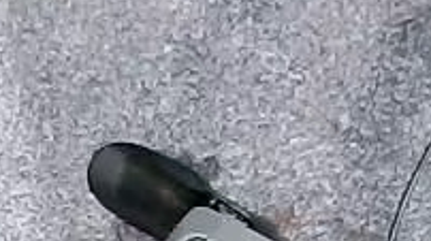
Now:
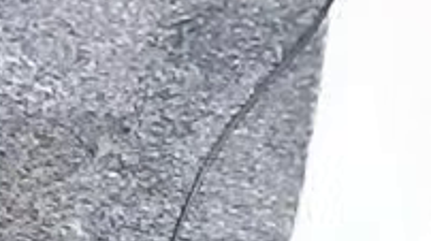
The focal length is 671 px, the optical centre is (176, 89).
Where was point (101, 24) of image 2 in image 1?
[338, 25]
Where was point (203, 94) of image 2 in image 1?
[427, 81]
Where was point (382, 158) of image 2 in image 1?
out of view
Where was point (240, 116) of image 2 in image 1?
out of view
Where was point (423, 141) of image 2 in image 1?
out of view
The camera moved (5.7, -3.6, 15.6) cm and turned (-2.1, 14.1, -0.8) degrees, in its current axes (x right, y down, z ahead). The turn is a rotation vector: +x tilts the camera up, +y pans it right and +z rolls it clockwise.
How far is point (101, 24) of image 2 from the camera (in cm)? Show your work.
Same point in image 1: (338, 25)
Lens distortion: small
Without the rotation = (338, 25) rotated by (2.1, -14.1, 0.8) degrees = (171, 3)
Disparity in x = 171 - 101 = 70 px
Pixels from centre = 171 - 176 = -5 px
Depth = (focal length × move right - pixels from centre × move ahead) / disparity = (671 × 5.7 - (-5) × 15.6) / 70 = (3824.7 - (-78)) / 70 = 3902.7 / 70 = 55.8 cm
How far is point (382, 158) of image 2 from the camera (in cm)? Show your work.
Same point in image 1: out of view, so can't triangulate
Depth by eye ≈ 61.0 cm
